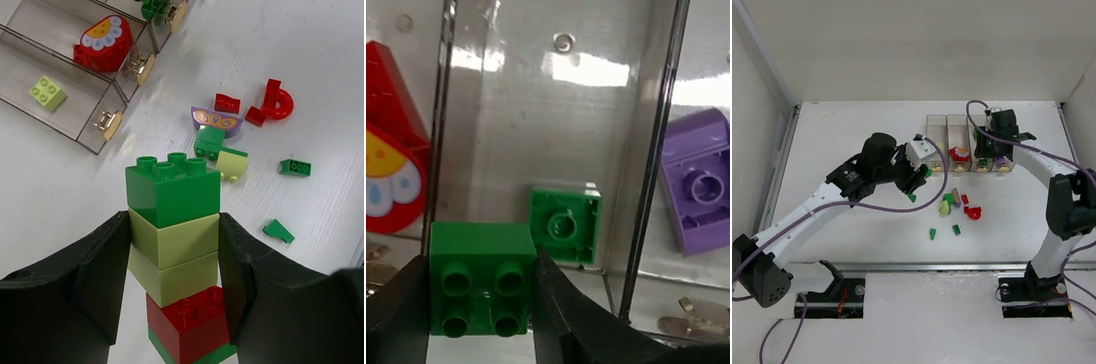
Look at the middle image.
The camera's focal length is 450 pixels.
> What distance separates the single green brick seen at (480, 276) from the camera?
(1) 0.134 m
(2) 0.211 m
(1)
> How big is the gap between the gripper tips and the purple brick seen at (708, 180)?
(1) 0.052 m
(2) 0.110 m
(2)
